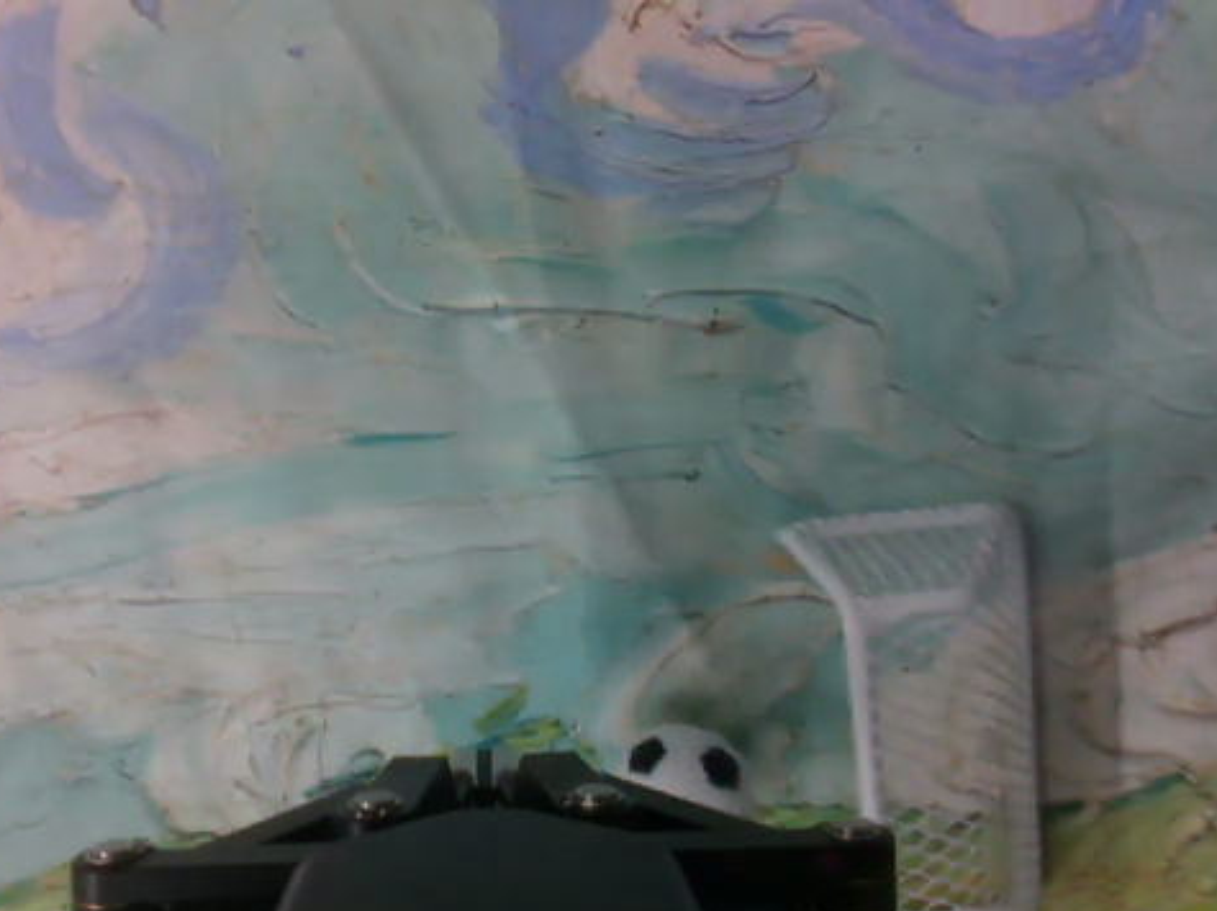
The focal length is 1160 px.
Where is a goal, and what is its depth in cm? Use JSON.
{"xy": [917, 568], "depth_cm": 25.1}
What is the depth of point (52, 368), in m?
0.282
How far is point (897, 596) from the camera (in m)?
0.230
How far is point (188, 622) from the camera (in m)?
0.292
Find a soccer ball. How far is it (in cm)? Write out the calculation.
Position in the image: (684, 760)
Edges: (631, 745), (747, 781)
Span in the image = √((747 − 631)² + (781 − 745)²) = 121 px
True span ≈ 2.8 cm
Depth = focal length × true span ÷ span in the image = 1160 × 2.8 ÷ 121 = 26.8 cm
